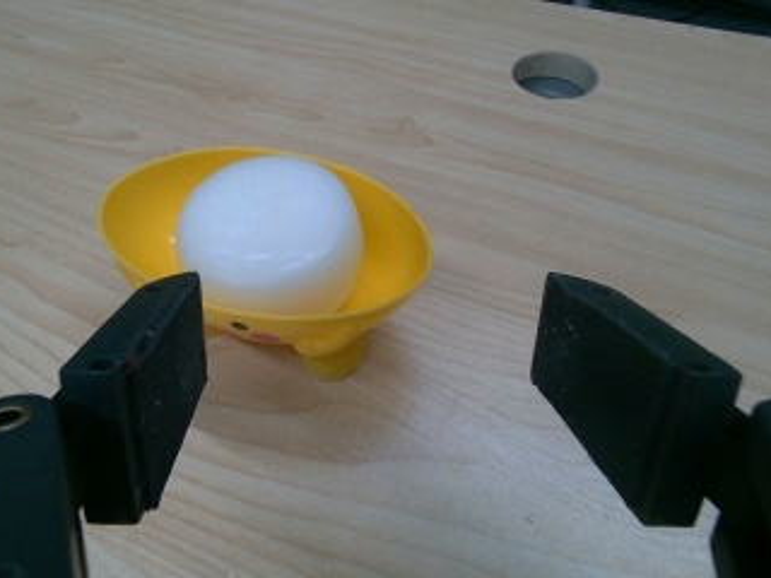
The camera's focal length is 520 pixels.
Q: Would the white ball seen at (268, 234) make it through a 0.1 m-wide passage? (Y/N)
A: Y
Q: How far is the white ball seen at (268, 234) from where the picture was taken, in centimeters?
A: The estimated depth of the white ball seen at (268, 234) from the camera is 17.2 cm.
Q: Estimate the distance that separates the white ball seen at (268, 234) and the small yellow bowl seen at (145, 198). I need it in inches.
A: As the crow flies, the white ball seen at (268, 234) to the small yellow bowl seen at (145, 198) is 2.8 in.
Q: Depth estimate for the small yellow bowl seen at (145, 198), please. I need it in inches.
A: The small yellow bowl seen at (145, 198) lies at roughly 8.4 in from the camera.
